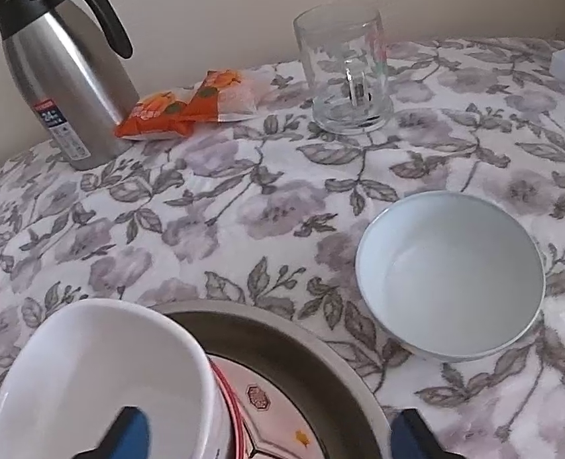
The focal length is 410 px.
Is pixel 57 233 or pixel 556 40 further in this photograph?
pixel 556 40

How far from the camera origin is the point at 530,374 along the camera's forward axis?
0.210 m

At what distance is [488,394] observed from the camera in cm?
21.1

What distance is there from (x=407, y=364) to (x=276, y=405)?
95 millimetres

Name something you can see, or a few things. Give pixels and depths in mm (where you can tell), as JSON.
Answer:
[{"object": "glass mug", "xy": [345, 68]}, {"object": "red band", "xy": [238, 442]}, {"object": "steel thermos jug", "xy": [65, 68], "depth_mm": 395}, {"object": "steel basin", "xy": [375, 419], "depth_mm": 169}]

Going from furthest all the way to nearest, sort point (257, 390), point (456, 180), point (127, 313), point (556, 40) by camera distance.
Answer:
point (556, 40), point (456, 180), point (257, 390), point (127, 313)

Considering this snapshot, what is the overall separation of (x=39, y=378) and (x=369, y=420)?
0.155 metres

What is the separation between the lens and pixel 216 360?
0.209 metres

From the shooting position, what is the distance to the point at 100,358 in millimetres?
163

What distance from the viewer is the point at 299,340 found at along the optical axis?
202 millimetres

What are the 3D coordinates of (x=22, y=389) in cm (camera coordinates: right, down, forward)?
(-11.8, 6.8, 14.6)

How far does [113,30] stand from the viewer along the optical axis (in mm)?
377

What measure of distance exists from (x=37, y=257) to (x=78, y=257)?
0.070 metres

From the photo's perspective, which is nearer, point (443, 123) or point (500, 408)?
point (500, 408)

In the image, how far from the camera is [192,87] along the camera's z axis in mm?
537

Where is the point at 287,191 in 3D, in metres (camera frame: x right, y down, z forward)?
(0.005, -0.034, 0.361)

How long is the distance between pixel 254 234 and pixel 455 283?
6.53 inches

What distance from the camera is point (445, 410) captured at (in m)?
0.212
